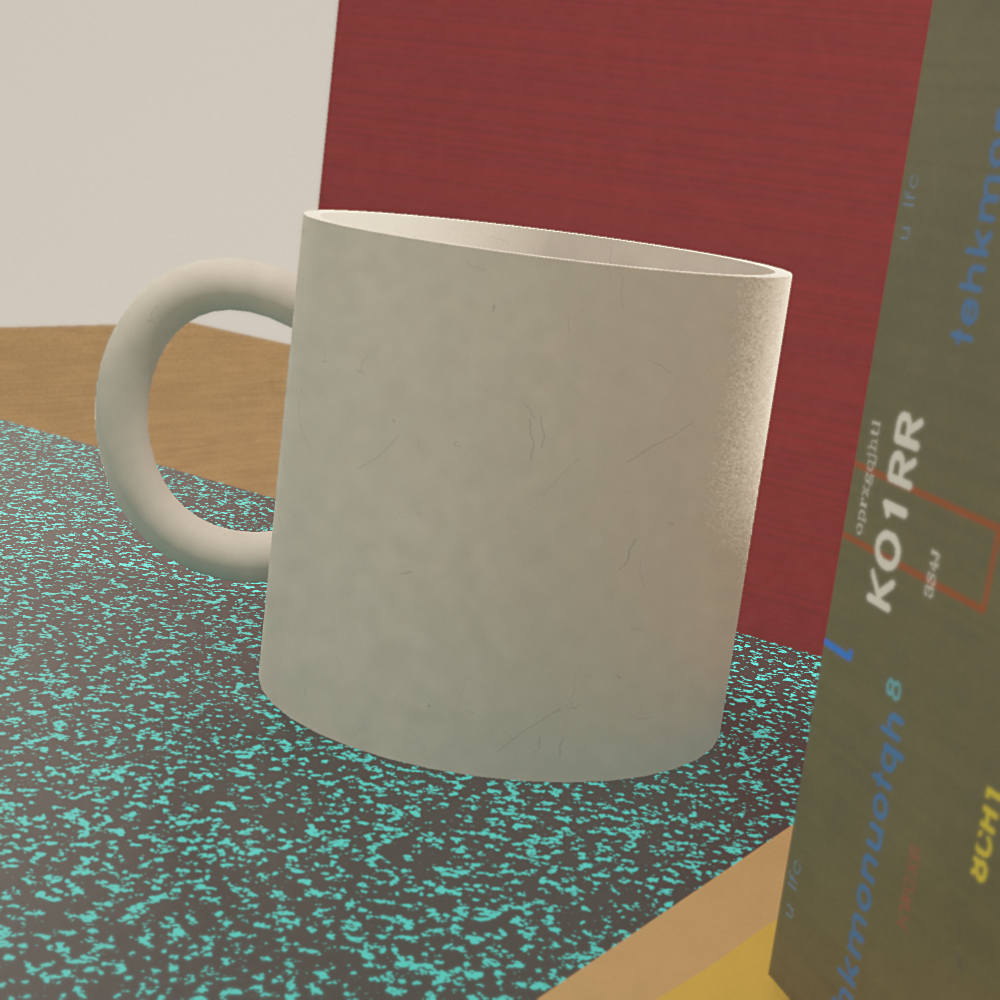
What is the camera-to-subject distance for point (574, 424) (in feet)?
0.907

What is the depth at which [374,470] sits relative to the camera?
0.937 feet

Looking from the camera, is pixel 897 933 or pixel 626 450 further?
pixel 626 450

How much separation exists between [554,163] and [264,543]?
442 millimetres

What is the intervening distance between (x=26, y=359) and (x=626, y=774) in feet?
16.328

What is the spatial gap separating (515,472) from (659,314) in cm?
3.5

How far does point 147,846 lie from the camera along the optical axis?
24.6cm

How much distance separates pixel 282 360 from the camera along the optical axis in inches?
223.21

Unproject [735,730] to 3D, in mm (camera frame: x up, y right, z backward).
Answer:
(-45, 46, -329)

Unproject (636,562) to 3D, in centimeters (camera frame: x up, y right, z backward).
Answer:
(-1.1, 2.3, -28.6)

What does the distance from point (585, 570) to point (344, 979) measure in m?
0.090

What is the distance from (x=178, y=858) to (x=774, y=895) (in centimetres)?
8.7

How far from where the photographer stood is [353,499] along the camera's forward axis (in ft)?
0.949

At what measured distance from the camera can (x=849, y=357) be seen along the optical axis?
66.7 centimetres

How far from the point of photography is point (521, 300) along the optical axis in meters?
0.272

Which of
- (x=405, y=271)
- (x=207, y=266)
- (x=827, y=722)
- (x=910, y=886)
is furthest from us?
(x=207, y=266)

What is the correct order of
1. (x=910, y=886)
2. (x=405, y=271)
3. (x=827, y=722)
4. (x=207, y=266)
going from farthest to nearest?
1. (x=207, y=266)
2. (x=405, y=271)
3. (x=827, y=722)
4. (x=910, y=886)

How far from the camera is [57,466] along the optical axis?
48.3cm

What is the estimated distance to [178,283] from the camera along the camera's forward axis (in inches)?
12.40

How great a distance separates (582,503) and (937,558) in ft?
0.320

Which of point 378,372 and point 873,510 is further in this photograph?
point 378,372

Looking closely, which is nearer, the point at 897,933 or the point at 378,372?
the point at 897,933

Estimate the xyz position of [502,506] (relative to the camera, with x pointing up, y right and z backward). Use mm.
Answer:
(-1, 0, -279)
